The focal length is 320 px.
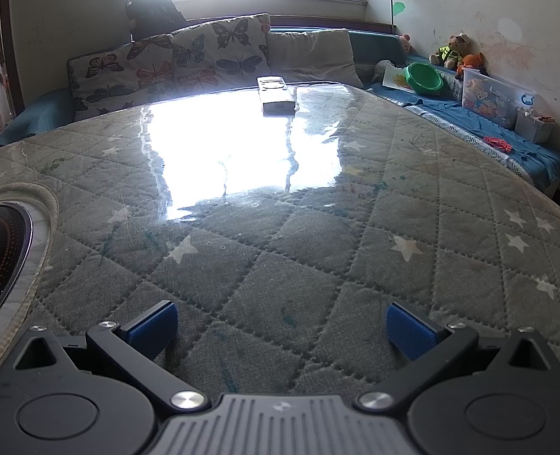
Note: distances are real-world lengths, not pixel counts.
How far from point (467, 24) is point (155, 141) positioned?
7.607 feet

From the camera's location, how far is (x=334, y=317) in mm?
154

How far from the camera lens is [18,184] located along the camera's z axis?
0.893 feet

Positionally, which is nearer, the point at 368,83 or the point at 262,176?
the point at 262,176

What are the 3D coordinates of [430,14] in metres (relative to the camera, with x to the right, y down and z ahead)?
(1.145, -1.621, 1.850)

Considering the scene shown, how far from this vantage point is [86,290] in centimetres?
16.3

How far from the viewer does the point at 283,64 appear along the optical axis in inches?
67.17

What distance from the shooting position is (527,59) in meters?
1.306

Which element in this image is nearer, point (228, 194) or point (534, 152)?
point (228, 194)

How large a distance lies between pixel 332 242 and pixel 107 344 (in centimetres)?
15.0

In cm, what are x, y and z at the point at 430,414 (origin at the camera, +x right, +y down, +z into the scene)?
(2.7, 3.4, 4.6)

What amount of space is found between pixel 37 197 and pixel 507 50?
7.594ft

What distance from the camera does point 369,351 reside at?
138 millimetres

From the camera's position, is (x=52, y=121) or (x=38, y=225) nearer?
(x=38, y=225)

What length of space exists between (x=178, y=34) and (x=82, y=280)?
173.9 centimetres

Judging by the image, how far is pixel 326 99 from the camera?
465 millimetres

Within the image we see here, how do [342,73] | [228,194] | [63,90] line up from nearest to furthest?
[228,194] < [63,90] < [342,73]

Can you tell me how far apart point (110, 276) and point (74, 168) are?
7.68 inches

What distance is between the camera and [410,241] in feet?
0.656

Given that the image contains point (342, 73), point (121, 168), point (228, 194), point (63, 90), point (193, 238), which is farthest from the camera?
point (342, 73)

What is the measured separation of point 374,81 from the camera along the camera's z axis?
197.4cm

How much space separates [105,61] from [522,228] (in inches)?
72.66

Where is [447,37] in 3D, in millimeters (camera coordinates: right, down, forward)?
(1223, -1386, 1814)
